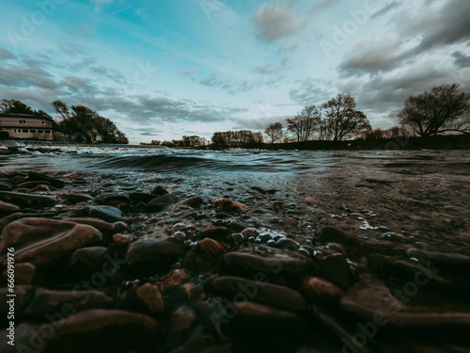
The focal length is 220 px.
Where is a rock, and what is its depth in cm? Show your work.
Location: (258, 293)
Edge pixels: (211, 282), (305, 302)
Size in the image = √((305 - 211)² + (302 - 282)²) = 96 px
Real size ≈ 11.0 cm
Depth = focal length · real size / size in the image = 220 · 11.0 / 96 = 25.2 cm
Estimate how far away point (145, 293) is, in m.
0.25
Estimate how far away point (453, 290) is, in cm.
25.0
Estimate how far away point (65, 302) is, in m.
0.25
